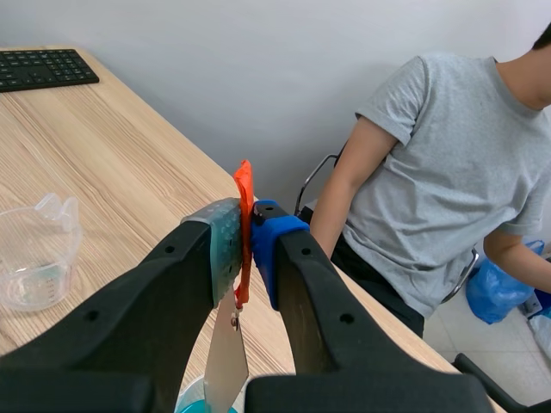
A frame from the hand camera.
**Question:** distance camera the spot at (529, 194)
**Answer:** Close to 75.8 centimetres.

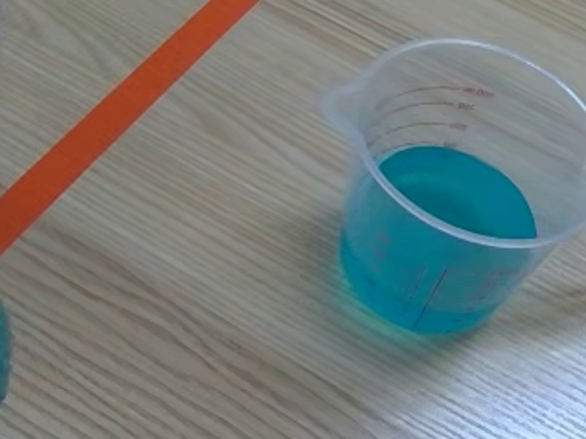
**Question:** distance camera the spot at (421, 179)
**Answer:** Close to 30.4 centimetres.

